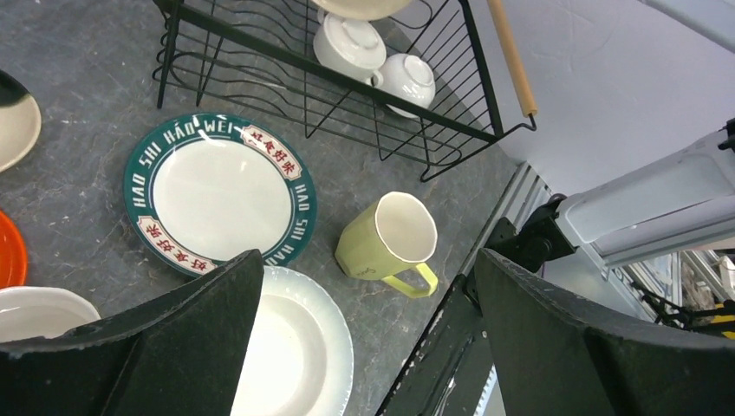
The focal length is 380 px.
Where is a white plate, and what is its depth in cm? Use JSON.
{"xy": [299, 360], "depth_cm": 38.7}
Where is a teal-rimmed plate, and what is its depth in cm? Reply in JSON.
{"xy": [217, 185], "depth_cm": 41.6}
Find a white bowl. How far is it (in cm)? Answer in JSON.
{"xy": [42, 311], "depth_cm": 23.2}
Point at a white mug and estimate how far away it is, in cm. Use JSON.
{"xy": [406, 80], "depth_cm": 58.4}
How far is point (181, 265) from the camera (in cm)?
34.9
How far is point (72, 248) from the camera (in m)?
0.33
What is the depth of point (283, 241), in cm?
42.7
